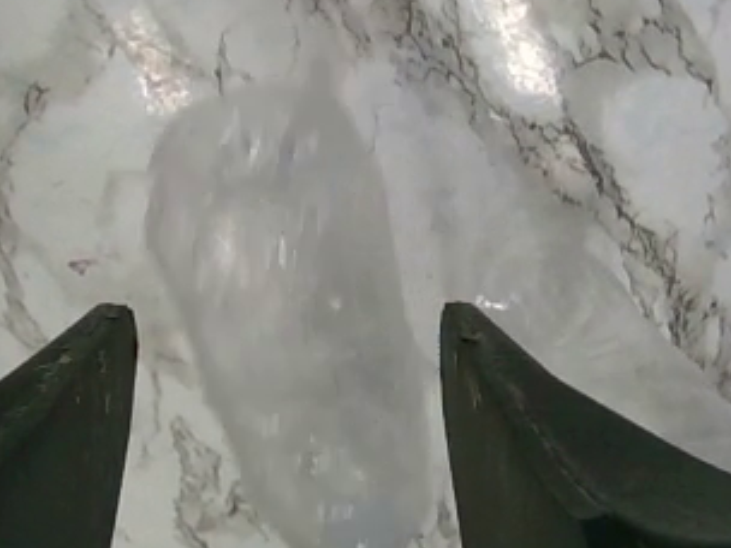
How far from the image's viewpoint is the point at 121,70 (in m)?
0.330

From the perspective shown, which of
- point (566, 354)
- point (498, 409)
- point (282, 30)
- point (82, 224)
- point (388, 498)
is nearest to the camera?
point (498, 409)

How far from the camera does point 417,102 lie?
338 millimetres

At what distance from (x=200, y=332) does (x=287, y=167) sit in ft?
0.267

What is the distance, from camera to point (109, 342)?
0.128m

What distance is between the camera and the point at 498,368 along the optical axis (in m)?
0.112

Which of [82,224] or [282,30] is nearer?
[282,30]

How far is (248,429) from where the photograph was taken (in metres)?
0.406

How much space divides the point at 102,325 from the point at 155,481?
0.997 ft

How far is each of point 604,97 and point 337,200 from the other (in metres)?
0.104

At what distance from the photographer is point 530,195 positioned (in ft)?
1.168

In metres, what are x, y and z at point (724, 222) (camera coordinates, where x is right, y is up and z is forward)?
(0.136, 0.020, 0.362)

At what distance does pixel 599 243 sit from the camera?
1.202 ft

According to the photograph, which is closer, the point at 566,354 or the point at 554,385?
the point at 554,385

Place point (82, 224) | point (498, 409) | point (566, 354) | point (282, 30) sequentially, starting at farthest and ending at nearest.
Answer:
point (566, 354) → point (82, 224) → point (282, 30) → point (498, 409)

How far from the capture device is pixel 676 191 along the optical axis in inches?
14.01

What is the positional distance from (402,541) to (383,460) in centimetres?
4.8

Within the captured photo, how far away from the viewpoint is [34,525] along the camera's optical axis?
0.097 meters

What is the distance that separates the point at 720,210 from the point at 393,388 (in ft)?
0.479

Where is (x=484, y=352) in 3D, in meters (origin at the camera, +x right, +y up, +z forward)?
(0.015, -0.010, 0.119)

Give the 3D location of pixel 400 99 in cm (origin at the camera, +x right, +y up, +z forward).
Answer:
(1.2, 6.3, 33.7)

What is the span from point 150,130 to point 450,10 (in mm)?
117

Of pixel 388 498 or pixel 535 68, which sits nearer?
pixel 535 68
